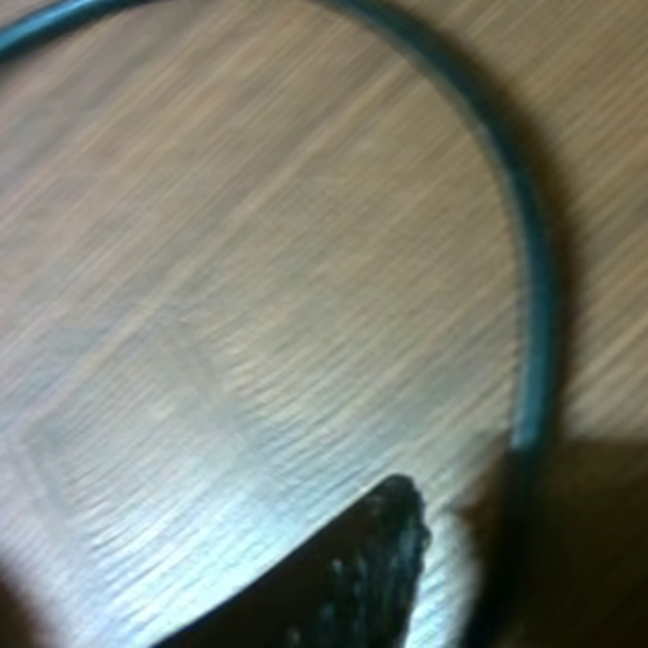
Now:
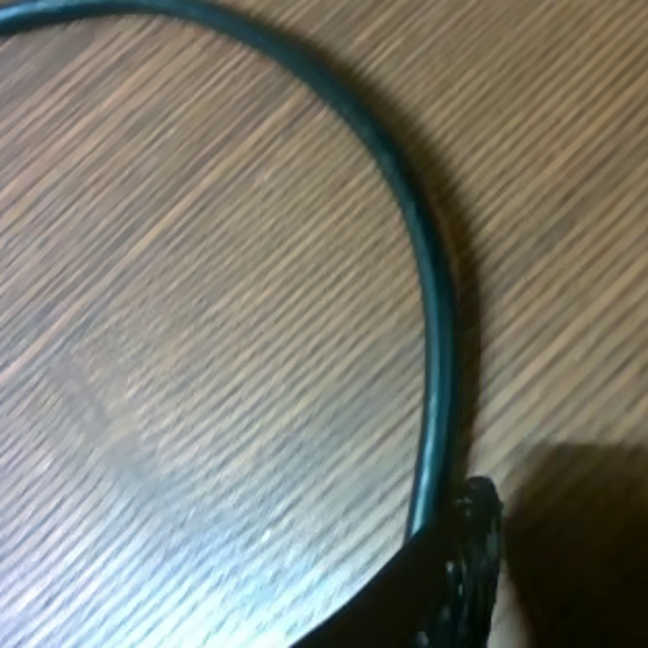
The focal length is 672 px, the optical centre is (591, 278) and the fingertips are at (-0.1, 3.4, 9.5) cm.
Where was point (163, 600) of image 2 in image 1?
[271, 543]
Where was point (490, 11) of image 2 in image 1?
out of view
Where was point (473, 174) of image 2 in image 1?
[569, 145]
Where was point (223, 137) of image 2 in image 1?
[329, 105]
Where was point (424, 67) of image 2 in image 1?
[521, 39]
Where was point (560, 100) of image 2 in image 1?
out of view
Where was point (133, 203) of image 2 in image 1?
[245, 168]
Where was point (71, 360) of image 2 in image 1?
[188, 314]
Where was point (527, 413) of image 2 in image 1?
[620, 382]
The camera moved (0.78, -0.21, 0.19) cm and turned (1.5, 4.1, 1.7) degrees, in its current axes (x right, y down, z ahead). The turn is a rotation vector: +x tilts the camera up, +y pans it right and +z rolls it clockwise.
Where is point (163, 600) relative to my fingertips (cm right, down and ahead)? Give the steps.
Same point in image 1: (271, 543)
Lens distortion: small
Corrected for the turn = (271, 543) rotated by (-1.5, -4.1, -1.7) degrees = (215, 585)
Shift in x = 215 - 163 = 52 px
Pixels from centre = 215 - 591 = -376 px
Depth = (focal length * move right - pixels from centre * move ahead) / shift = (672 * 0.78 - (-376) * 0.19) / 52 = (524.16 - (-71.44)) / 52 = 595.6 / 52 = 11.5 cm
Right of the camera = (x - centre x) * depth / focal length = (163 - 591) * 11.5 / 672 = -7.3 cm
Down from the camera = (y - centre y) * depth / focal length = (600 - 278) * 11.5 / 672 = 5.5 cm
Offset = (right, down, depth) - fingertips = (-7.3, 5.5, 11.5) - (-0.1, 3.4, 9.5) = (-7.2, 2.1, 2.0) cm
Would the fingertips close on that exact spot? no
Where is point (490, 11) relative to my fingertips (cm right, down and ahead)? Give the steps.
Same point in image 1: out of view, so can't triangulate
Estimated depth ~ 12.7 cm
Right of the camera = (x - centre x) * depth / focal length = (490 - 591) * 12.7 / 672 = -1.9 cm
Down from the camera = (y - centre y) * depth / focal length = (11 - 278) * 12.7 / 672 = -5.0 cm
Offset = (right, down, depth) - fingertips = (-1.9, -5.0, 12.7) - (-0.1, 3.4, 9.5) = (-1.8, -8.4, 3.2) cm
Would the fingertips close on that exact spot? no
